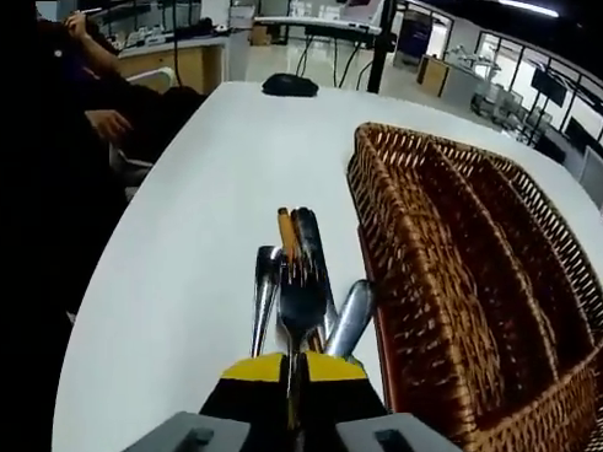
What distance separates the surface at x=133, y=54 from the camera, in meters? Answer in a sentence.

The range from the camera to the surface at x=133, y=54 is 1.372m.

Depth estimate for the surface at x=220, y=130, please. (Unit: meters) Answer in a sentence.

The z-distance from the camera to the surface at x=220, y=130 is 0.303m.

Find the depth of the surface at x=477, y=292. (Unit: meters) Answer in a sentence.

Along the camera's viewing axis, the surface at x=477, y=292 is 0.161m out.

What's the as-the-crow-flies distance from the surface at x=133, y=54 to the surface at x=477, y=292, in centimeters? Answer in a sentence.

Measured point to point, the surface at x=133, y=54 and the surface at x=477, y=292 are 234.9cm apart.

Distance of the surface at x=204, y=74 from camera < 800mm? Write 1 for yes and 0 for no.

0

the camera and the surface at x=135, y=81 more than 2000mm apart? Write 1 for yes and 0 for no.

0

